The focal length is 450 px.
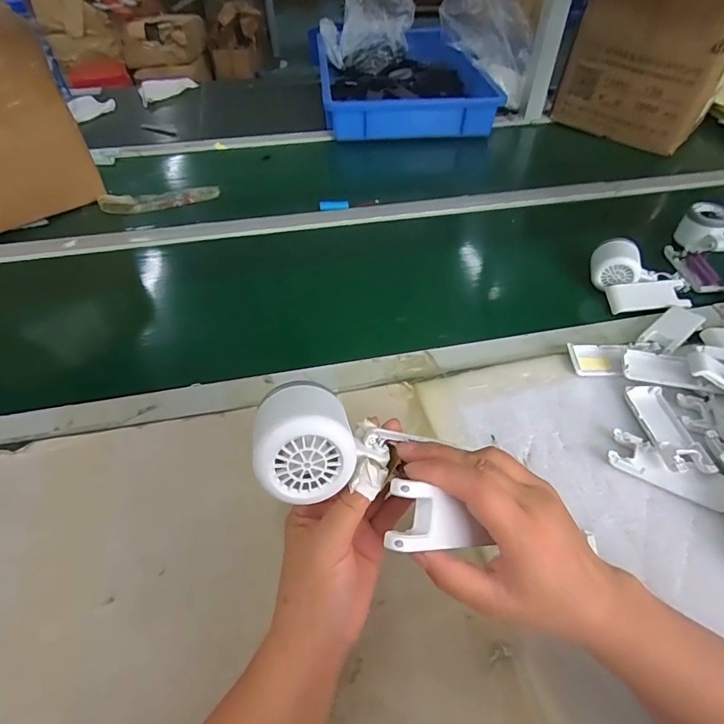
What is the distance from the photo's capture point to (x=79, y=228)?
2.418ft

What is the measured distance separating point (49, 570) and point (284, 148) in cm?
80.1

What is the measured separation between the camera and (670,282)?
59.2 centimetres

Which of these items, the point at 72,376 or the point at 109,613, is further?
the point at 72,376

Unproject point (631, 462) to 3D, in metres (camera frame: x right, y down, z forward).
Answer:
(0.254, 0.095, 0.423)

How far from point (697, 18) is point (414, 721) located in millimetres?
1102

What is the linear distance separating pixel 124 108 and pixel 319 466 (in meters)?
1.19

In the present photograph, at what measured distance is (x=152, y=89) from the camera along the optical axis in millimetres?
1091

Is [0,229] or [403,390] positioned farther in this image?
[0,229]

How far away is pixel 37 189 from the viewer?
26.37 inches

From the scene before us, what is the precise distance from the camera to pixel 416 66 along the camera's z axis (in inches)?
46.38

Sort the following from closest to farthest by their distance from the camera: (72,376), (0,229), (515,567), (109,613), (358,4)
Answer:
(515,567), (109,613), (0,229), (72,376), (358,4)

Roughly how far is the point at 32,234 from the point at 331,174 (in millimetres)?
559

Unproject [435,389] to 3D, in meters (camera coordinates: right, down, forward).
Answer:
(0.080, 0.030, 0.487)

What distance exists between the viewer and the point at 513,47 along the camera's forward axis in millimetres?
1025

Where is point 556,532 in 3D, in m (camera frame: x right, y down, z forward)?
(0.108, 0.095, 0.249)

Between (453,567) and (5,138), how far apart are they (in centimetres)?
77.4

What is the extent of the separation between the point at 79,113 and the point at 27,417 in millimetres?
841

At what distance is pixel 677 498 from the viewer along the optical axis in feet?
1.33

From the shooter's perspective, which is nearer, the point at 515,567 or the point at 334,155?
the point at 515,567

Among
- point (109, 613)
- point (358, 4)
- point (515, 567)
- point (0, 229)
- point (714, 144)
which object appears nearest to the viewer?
point (515, 567)

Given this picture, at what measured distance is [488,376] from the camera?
50.1 centimetres

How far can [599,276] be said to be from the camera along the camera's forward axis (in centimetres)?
60.4
